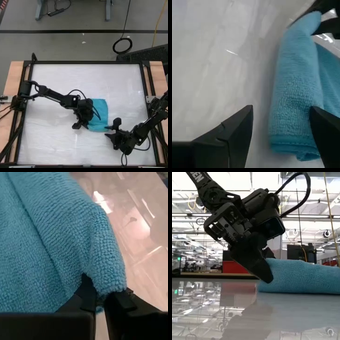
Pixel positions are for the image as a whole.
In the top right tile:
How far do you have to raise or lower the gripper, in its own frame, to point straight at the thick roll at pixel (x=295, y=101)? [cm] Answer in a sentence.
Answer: The up/down move of the end effector in its own frame that lines it up with the thick roll at pixel (x=295, y=101) is 0.4cm up.
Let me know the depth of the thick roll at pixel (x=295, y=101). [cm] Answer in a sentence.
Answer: Judging by eye, the thick roll at pixel (x=295, y=101) is 11.5cm from the camera.
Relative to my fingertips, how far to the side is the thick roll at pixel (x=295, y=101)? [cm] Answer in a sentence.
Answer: For the fingers to line up with the thick roll at pixel (x=295, y=101), the hand should shift 0.9cm to the right.
